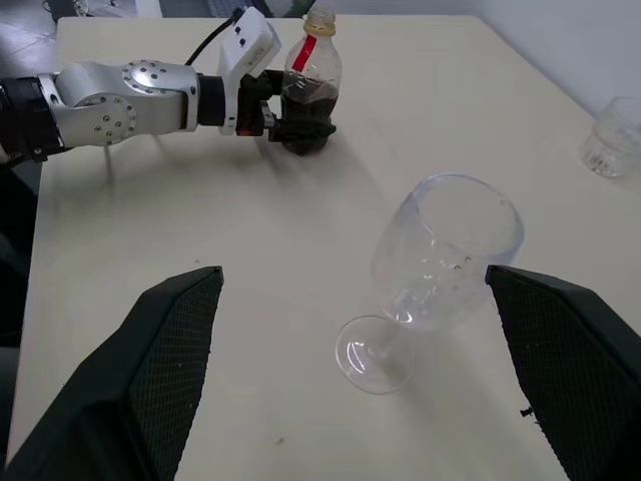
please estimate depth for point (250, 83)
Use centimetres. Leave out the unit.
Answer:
37.3
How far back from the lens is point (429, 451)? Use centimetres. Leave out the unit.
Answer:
28.4
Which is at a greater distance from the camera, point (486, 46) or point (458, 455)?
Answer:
point (486, 46)
